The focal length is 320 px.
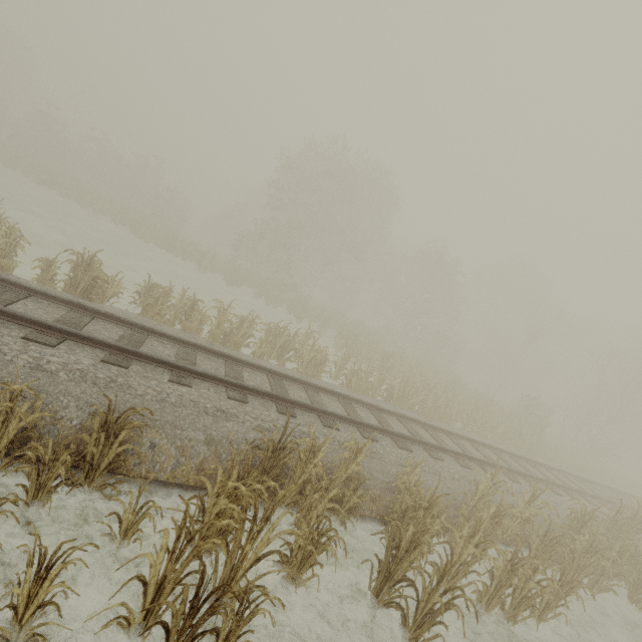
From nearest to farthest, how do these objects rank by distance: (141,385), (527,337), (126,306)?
(141,385) → (126,306) → (527,337)

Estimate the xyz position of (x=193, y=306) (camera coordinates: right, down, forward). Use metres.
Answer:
(-4.79, -0.55, 12.03)

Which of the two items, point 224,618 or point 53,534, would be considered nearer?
point 224,618

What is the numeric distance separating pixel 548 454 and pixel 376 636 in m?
17.3

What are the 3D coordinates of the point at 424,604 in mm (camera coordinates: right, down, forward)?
(1461, 3986, 4516)

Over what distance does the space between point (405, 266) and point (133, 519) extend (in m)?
34.4

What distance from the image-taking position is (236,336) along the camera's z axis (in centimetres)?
1081

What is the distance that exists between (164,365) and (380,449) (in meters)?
5.55

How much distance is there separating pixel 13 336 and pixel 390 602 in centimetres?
741

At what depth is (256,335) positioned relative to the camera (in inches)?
652

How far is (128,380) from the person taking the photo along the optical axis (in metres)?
5.91

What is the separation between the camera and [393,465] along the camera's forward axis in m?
7.97

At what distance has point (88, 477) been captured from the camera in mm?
4395

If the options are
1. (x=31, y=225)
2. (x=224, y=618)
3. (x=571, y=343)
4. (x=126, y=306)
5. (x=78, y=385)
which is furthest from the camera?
(x=571, y=343)

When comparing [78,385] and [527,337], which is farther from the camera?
[527,337]

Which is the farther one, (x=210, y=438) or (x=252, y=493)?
(x=210, y=438)

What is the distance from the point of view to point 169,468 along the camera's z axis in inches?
201

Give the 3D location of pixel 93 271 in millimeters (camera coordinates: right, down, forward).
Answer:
(-6796, -1485, 9602)

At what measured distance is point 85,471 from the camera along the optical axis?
4.34 m

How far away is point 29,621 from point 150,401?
125 inches

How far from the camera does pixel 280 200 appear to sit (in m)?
25.2

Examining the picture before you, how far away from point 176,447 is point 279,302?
2154cm
